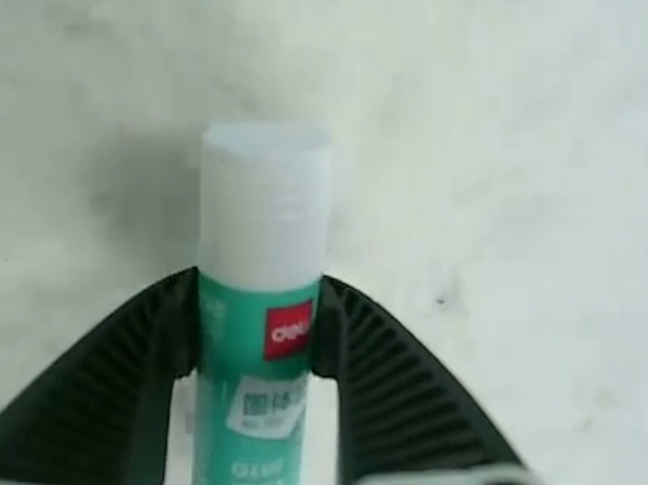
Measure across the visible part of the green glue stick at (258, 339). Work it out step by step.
True size ~ 1.9 cm
Edges: (202, 337), (308, 341)
Size in the image = sqrt((308 - 202)**2 + (341 - 337)**2) = 106 px
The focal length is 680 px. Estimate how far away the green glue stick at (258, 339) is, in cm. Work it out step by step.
Distance = focal length * true size / size in the image = 680 * 1.9 / 106 = 12.2 cm
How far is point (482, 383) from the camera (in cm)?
15.0
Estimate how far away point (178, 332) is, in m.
0.118
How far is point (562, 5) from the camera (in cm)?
13.5
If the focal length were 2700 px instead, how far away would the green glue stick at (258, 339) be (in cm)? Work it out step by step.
Distance = focal length * true size / size in the image = 2700 * 1.9 / 106 = 48.4 cm
